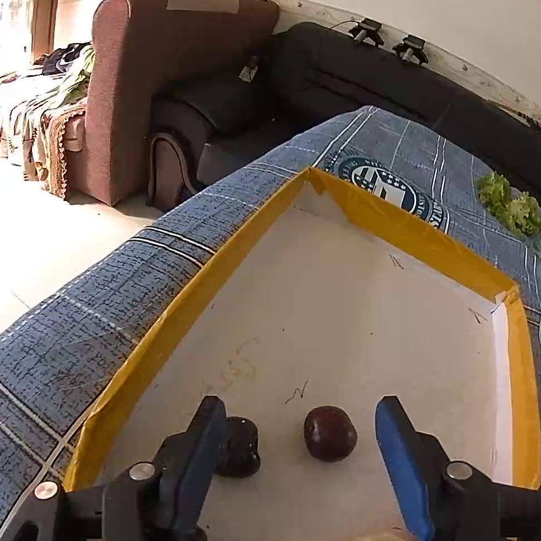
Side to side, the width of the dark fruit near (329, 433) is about 2.5 cm.
